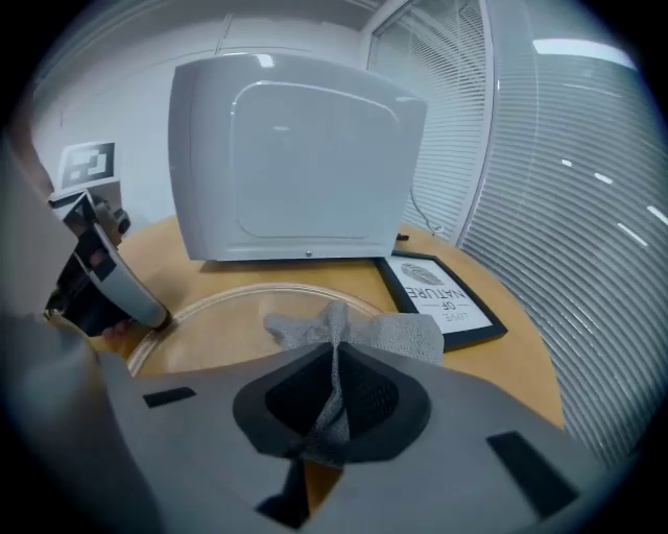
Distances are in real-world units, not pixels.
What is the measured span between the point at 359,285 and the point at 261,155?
0.19 metres

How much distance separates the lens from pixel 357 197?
0.18 meters

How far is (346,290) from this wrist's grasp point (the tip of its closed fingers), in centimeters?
8.9

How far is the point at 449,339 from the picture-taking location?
12.8 centimetres

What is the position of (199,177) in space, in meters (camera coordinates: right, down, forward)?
(-0.141, -0.091, 0.121)

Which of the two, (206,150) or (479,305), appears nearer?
(206,150)

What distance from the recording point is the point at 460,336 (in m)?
0.13

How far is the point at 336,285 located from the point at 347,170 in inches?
5.39

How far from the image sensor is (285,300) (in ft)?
0.51

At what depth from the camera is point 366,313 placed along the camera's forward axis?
15.1 cm

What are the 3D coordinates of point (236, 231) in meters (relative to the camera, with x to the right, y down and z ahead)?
(-0.116, -0.040, 0.164)

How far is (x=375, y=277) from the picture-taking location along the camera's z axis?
8.77 inches

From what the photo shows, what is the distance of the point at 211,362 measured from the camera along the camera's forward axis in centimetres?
9.1

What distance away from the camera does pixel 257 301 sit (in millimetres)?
149

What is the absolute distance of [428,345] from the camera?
0.11 m

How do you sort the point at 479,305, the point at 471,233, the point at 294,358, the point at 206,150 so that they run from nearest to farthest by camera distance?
the point at 294,358 < the point at 206,150 < the point at 479,305 < the point at 471,233

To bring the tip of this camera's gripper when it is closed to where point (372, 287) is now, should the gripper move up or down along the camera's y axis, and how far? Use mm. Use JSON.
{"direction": "up", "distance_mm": 24}

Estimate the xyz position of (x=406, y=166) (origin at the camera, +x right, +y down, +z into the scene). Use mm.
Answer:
(91, -127, 172)

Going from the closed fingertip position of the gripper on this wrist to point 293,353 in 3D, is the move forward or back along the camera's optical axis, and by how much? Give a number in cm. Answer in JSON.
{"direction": "back", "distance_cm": 2.0}

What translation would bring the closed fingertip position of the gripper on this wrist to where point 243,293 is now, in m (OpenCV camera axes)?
(-0.091, -0.023, 0.046)

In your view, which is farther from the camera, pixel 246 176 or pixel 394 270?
pixel 394 270

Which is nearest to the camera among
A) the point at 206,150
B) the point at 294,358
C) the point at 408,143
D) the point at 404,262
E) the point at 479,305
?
the point at 294,358

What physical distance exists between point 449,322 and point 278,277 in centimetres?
21.1

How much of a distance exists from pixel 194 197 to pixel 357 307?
0.692 feet

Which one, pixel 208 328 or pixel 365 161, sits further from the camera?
pixel 365 161

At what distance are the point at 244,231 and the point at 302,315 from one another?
0.12 meters

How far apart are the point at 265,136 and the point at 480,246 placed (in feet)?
2.15
